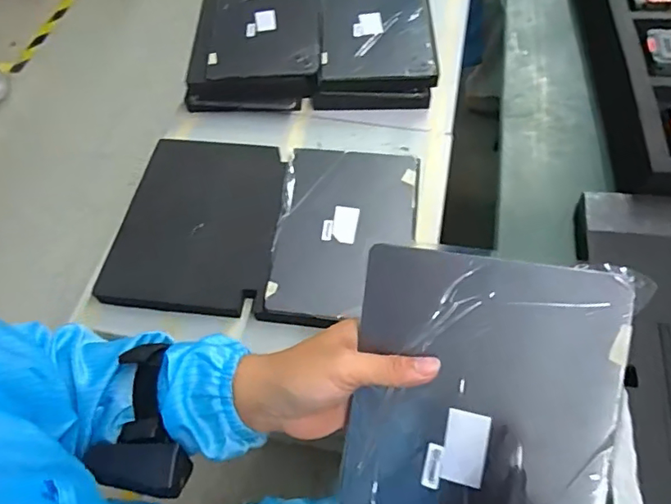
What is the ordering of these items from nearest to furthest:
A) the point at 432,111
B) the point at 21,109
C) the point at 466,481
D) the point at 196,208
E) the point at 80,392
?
the point at 466,481 → the point at 80,392 → the point at 196,208 → the point at 432,111 → the point at 21,109

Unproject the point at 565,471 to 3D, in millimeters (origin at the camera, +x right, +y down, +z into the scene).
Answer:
(145, 138, 330)

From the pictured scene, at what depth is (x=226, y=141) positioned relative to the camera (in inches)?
29.84

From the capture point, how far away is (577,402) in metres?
0.330

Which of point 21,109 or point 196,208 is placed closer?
point 196,208

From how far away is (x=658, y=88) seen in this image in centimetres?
55.5

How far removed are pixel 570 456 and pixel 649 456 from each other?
0.421 ft

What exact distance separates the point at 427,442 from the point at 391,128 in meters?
0.541

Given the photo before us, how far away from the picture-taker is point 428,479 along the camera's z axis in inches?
14.11

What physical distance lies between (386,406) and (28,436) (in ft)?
0.707

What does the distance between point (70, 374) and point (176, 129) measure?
47.8cm

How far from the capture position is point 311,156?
727 mm

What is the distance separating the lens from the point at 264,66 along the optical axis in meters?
0.770

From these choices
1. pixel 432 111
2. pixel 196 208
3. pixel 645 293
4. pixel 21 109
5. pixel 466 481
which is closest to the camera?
pixel 645 293

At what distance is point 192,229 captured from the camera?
2.193ft

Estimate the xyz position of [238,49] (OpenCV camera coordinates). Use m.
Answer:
(-0.152, -0.315, 0.797)

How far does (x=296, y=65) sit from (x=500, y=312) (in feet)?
1.809

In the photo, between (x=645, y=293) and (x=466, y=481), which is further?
(x=466, y=481)

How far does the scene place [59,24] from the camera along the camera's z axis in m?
1.748

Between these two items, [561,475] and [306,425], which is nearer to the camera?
[561,475]

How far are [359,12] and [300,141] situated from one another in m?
0.247

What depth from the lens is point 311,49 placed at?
779 millimetres

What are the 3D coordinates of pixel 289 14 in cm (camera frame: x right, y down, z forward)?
(-7.4, -38.1, 81.9)
